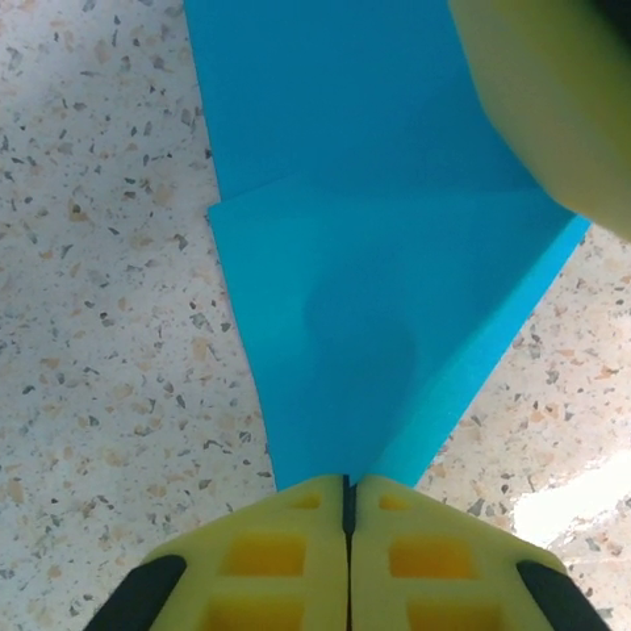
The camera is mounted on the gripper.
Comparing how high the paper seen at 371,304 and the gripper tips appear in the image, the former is higher.
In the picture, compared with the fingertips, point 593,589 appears lower.
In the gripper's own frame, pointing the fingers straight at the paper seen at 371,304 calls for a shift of 0.4 cm right and 2.5 cm up.
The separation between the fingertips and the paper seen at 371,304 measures 4.0 cm.
